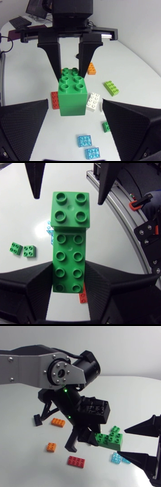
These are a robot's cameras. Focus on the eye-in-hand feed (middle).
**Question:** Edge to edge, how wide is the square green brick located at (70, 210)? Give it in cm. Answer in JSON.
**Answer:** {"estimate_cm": 3.3}

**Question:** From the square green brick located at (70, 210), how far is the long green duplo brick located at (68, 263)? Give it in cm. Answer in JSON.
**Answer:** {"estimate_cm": 4.8}

